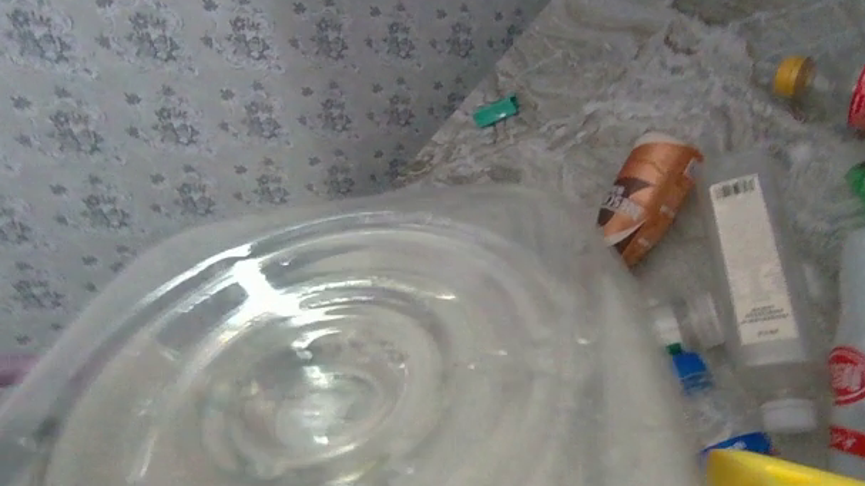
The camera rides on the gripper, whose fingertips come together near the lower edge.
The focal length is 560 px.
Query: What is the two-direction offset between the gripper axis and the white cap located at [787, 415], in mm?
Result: 210 to the right / 162 down
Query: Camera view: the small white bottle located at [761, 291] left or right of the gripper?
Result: right
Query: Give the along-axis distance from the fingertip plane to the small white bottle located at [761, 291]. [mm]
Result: 261
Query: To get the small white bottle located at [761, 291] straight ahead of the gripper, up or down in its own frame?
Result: down
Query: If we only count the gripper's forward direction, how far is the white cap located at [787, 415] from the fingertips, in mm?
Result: 209
